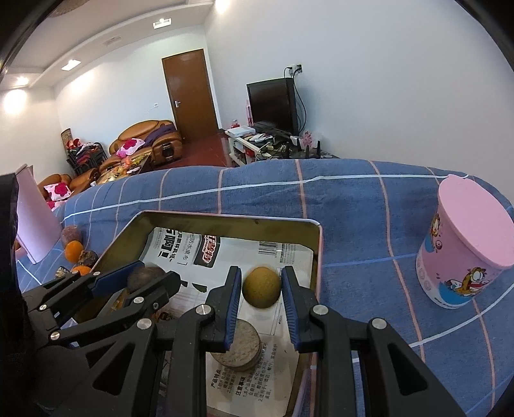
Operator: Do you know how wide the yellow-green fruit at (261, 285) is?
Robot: 2.2 cm
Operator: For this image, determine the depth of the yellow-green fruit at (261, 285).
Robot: 10.5 cm
